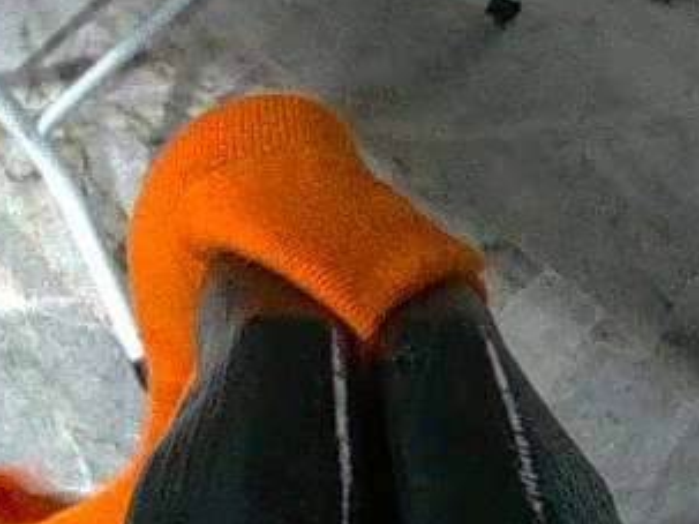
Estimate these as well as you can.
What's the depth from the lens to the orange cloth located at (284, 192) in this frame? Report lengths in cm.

It's 8.8 centimetres away.

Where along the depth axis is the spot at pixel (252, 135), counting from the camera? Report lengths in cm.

9.8 centimetres.

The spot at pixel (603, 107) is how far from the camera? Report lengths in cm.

Somewhere near 92.6 centimetres.

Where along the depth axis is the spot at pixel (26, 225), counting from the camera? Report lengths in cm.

Roughly 97.0 centimetres from the viewpoint.

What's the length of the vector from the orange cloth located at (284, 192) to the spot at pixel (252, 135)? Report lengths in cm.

Around 1.2 centimetres, point to point.

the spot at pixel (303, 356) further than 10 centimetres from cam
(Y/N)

N

